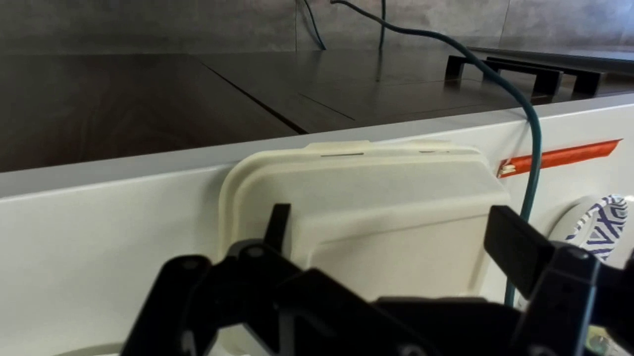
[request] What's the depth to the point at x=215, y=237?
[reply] 0.254 m
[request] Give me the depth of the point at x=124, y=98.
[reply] 0.459 m
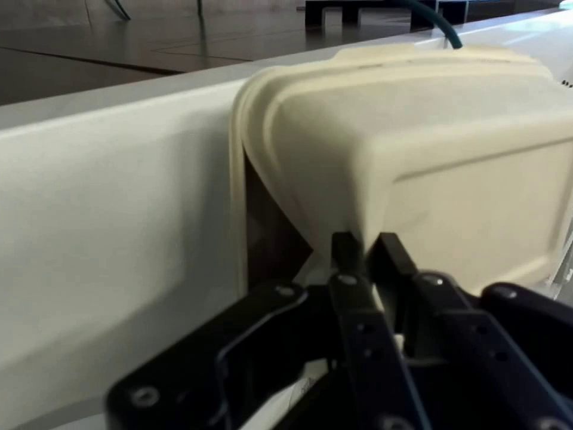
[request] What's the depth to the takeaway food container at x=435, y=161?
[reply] 0.166 m
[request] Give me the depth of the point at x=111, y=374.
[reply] 0.204 m
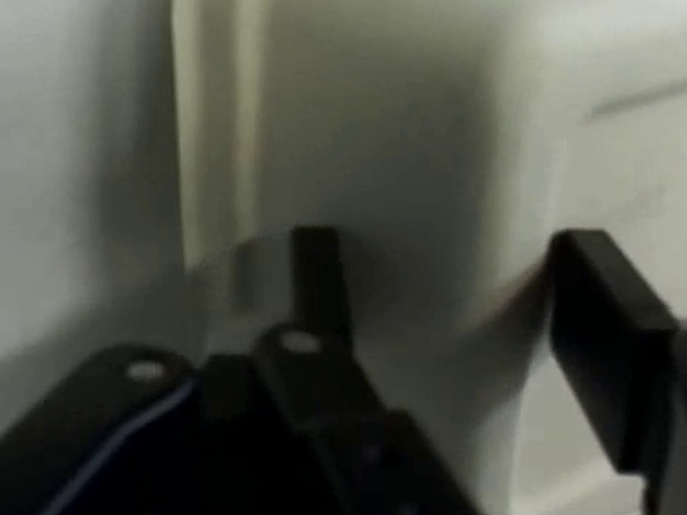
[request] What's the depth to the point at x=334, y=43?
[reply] 0.160 m
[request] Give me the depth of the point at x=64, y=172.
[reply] 0.181 m
